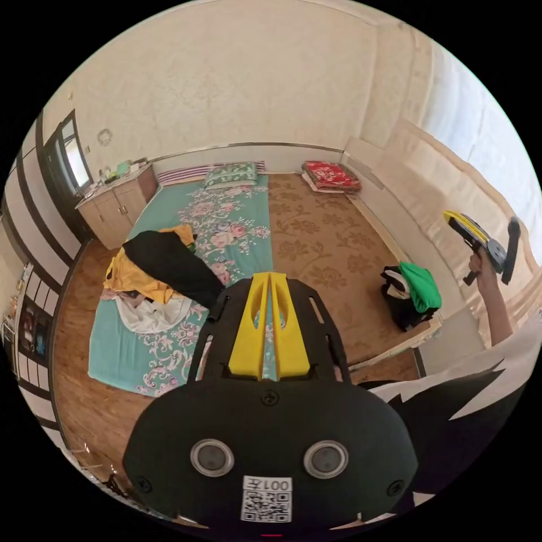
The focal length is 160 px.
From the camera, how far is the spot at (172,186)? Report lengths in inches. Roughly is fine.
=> 65 in or so.
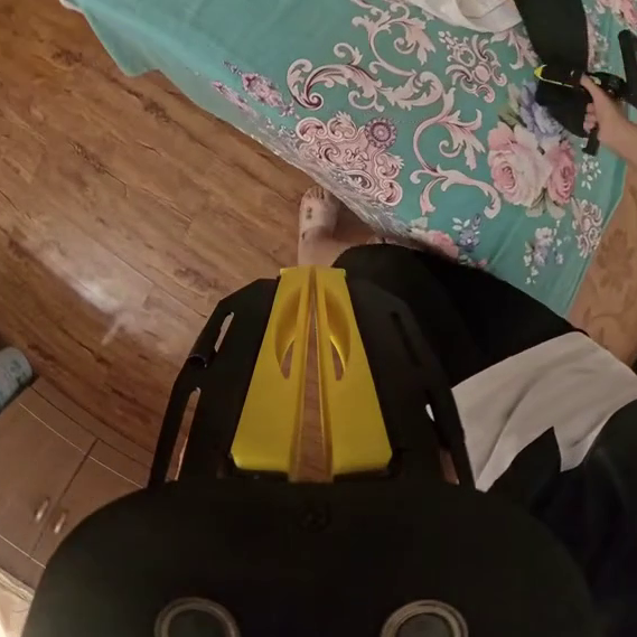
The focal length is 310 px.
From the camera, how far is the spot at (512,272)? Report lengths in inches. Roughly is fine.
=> 24 in or so.
